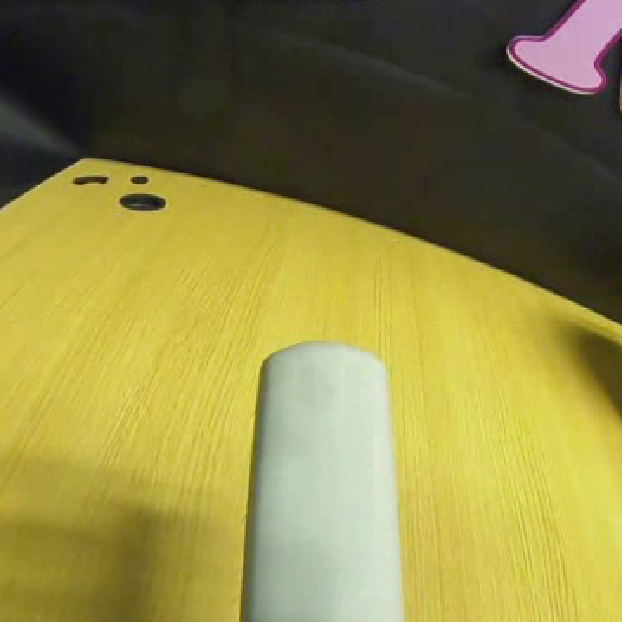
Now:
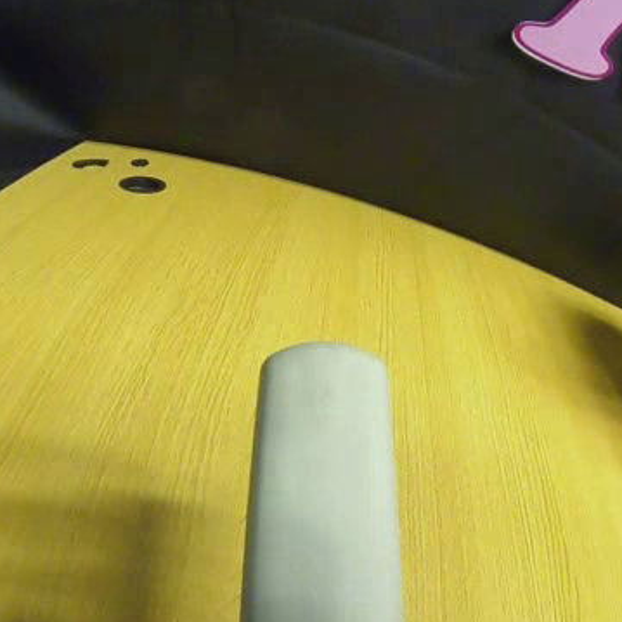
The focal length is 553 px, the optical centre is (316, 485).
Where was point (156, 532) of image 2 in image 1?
[161, 544]
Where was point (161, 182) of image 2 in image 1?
[161, 200]
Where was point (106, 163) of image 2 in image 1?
[106, 180]
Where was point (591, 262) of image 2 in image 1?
[585, 276]
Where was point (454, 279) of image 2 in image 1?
[450, 295]
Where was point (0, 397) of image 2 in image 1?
[5, 412]
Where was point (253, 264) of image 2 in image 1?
[252, 281]
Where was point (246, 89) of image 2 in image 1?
[244, 106]
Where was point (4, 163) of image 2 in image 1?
[5, 179]
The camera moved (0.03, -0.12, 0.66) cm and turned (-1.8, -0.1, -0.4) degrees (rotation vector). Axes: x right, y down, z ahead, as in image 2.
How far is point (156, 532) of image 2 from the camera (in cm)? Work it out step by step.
Same point in image 1: (161, 544)
Lens distortion: too large to triangulate
Depth by eye ≈ 27.3 cm
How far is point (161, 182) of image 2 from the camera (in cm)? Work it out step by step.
Same point in image 1: (161, 200)
Lens distortion: too large to triangulate
Depth by eye ≈ 51.7 cm
